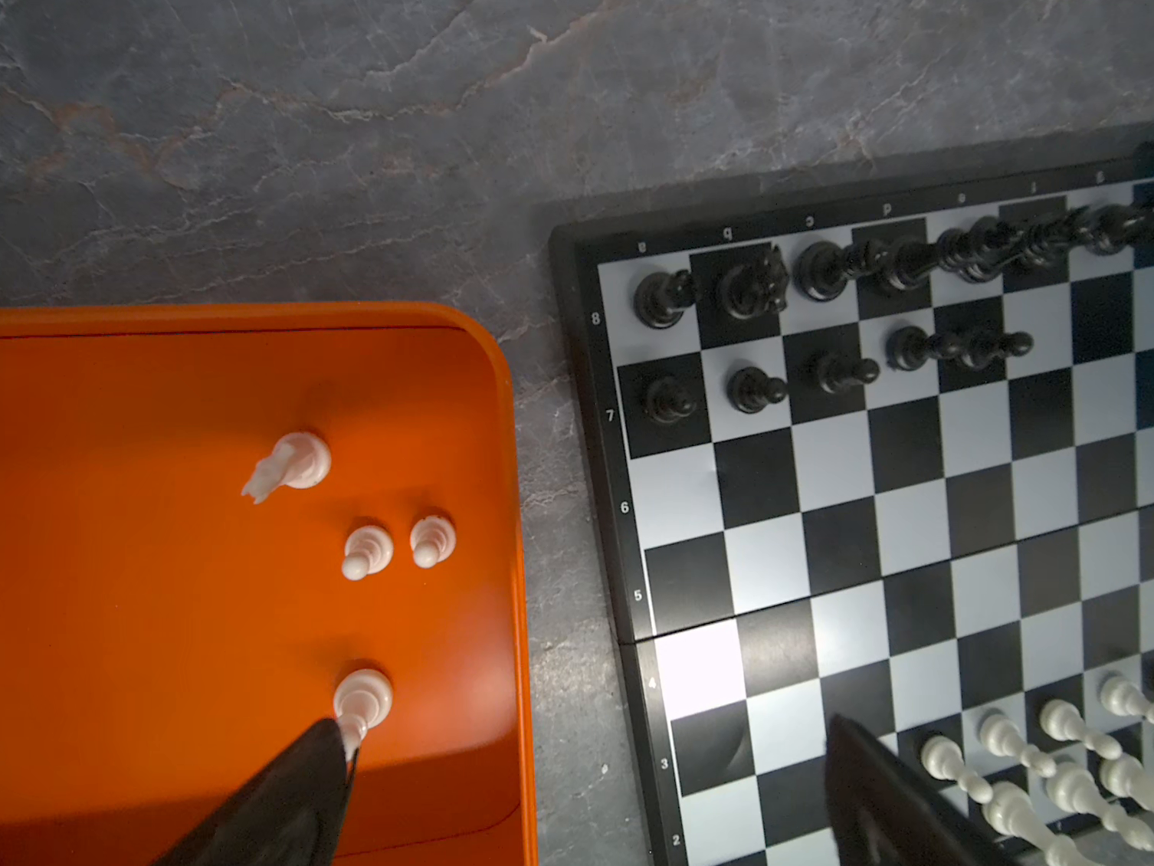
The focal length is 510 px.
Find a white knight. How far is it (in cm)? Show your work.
Location: (292, 461)
Endpoints: (251, 475), (329, 451)
Span in the image = sqrt((329 - 251)^2 + (475 - 451)^2) = 82 px
Physical span: about 2.6 cm
Distance = focal length * physical span / span in the image = 510 * 2.6 / 82 = 16.2 cm
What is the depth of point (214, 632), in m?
0.18
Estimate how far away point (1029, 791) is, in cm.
23.0
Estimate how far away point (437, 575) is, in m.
0.19
